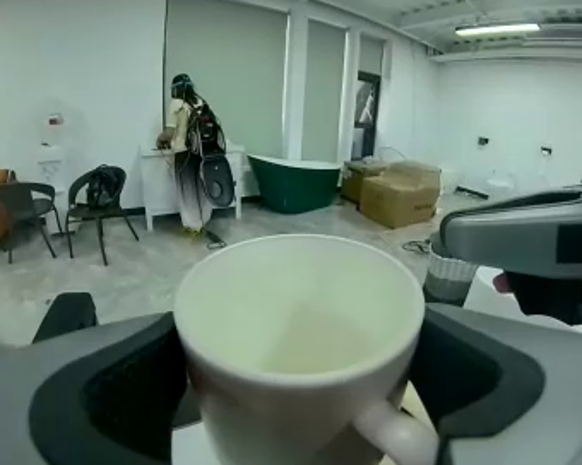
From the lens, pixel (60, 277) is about 5.0 ft away.
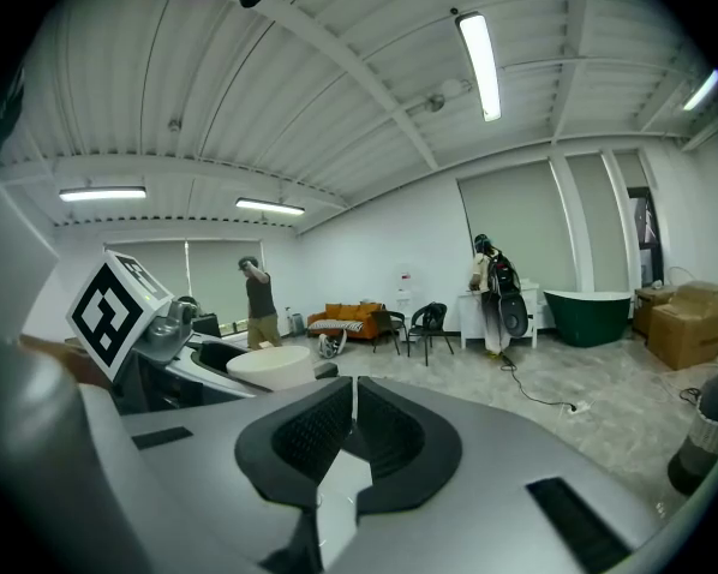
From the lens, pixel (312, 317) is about 12.7 ft away.
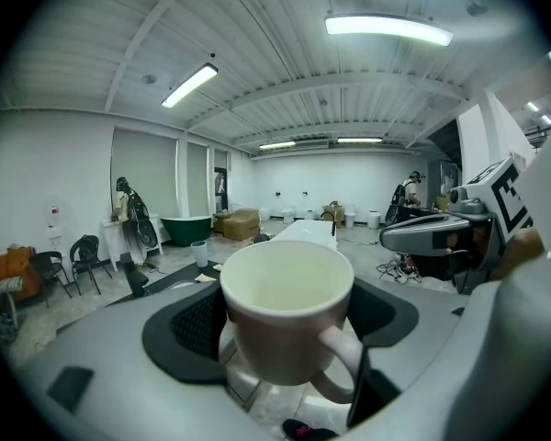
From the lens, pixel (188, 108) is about 6.7 ft away.
